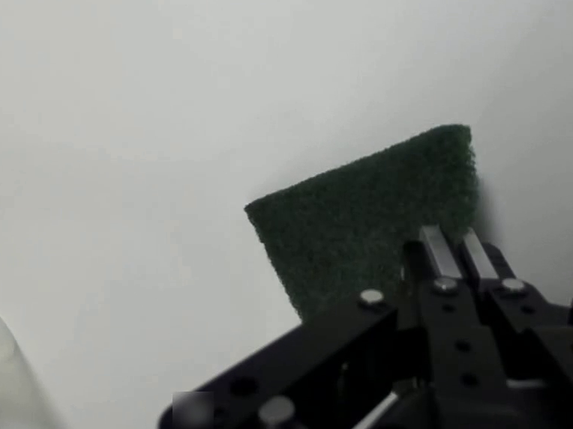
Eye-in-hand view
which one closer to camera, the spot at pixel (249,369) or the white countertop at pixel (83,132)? spot at pixel (249,369)
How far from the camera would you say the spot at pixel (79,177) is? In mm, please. 272
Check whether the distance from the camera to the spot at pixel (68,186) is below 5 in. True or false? false
